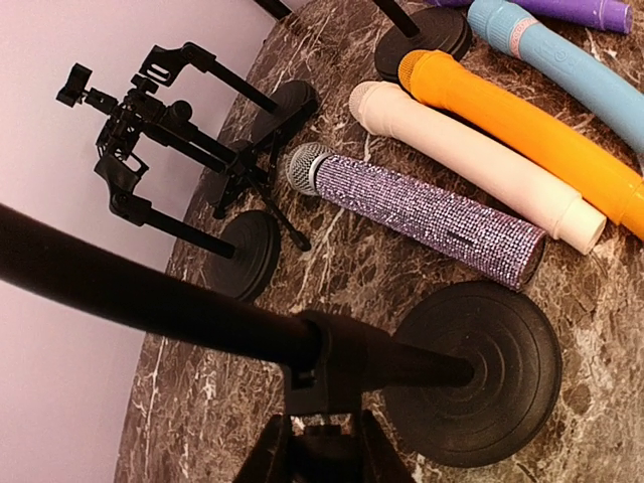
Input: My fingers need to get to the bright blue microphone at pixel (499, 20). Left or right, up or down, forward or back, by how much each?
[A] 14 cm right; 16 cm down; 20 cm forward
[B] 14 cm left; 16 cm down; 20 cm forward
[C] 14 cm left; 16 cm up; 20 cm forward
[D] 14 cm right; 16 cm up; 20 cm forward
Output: D
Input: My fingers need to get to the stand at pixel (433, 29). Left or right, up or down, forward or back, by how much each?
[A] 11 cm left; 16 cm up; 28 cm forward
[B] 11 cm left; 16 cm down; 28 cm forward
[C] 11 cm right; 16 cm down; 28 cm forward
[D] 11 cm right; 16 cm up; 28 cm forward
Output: D
